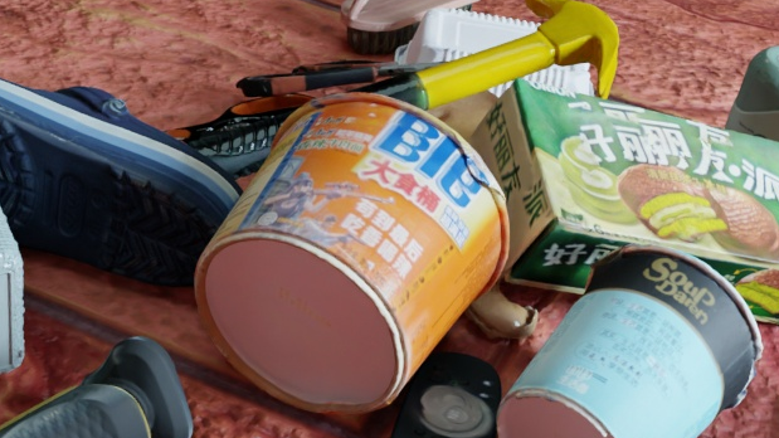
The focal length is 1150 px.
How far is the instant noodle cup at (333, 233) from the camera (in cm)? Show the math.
Endpoints: (450, 127), (256, 385)
True span ≈ 17.2 cm
Span in the image = √((450 - 256)² + (385 - 127)²) = 323 px
Depth = focal length · true span / span in the image = 1150 · 17.2 / 323 = 61.2 cm
